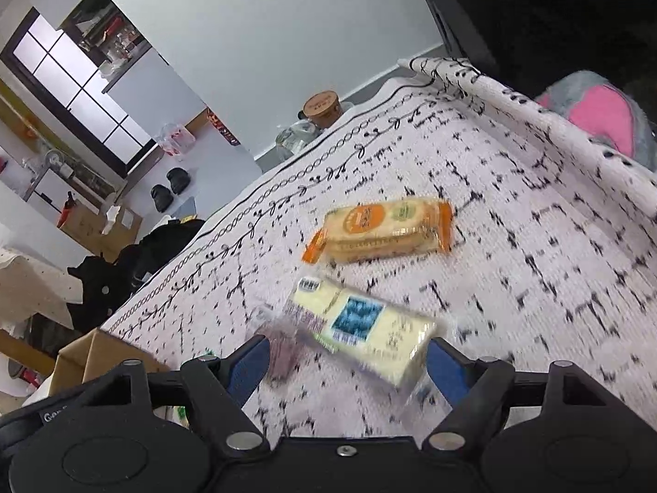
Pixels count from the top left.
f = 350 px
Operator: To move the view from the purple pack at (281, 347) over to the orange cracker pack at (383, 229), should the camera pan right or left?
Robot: right
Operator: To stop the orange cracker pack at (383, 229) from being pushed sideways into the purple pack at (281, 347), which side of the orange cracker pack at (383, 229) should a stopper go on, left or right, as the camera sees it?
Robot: left
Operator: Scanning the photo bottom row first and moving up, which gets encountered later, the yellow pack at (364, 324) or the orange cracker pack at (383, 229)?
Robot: the orange cracker pack
